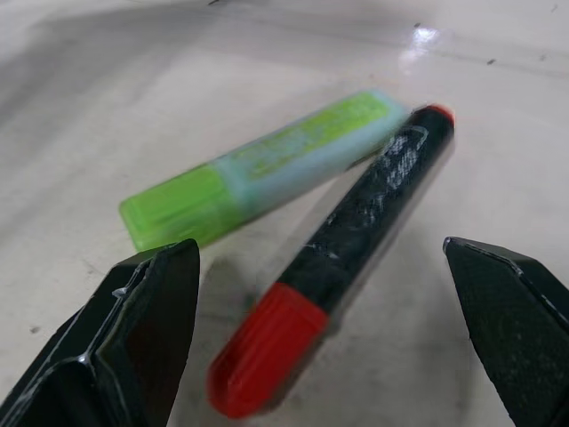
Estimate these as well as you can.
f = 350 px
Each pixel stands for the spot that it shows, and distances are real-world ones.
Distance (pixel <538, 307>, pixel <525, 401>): 2 cm
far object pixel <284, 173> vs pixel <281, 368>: pixel <284, 173>
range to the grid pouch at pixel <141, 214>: grid pouch not visible
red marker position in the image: <356, 240>
